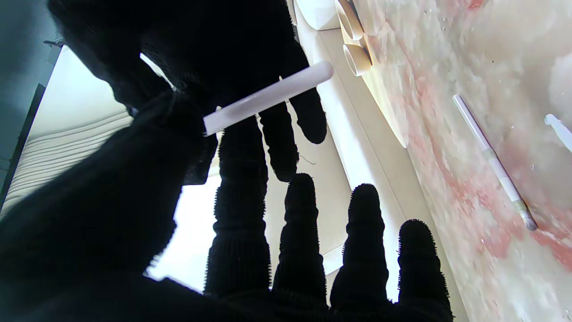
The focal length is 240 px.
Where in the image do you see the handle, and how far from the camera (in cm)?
[268,95], 11.0 cm

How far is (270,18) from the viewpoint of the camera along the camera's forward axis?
5.71 inches

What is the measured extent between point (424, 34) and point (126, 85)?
383mm

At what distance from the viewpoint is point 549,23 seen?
15.8 centimetres

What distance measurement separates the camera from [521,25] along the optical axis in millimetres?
181

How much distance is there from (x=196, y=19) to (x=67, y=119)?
1.011 metres

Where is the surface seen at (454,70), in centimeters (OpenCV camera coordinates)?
(19.5, -11.1, 28.7)

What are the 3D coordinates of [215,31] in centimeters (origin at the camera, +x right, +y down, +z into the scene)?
(-4.2, -7.5, 13.7)

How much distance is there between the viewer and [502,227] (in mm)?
263

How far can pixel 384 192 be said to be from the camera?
1.685 ft

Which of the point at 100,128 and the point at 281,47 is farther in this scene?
the point at 100,128

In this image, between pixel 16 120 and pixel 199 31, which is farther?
pixel 16 120

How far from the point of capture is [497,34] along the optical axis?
20.8 cm

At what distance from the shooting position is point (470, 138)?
0.287m

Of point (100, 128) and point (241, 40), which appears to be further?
point (100, 128)

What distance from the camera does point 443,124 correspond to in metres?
0.345

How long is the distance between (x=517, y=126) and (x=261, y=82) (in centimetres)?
22.3
